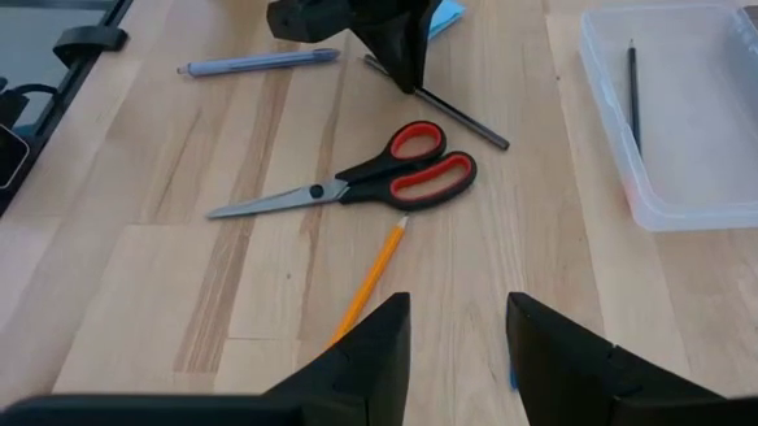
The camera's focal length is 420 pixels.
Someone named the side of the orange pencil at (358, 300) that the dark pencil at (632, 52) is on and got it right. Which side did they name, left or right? Right.
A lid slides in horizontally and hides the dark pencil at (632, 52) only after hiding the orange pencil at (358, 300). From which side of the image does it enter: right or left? Left.
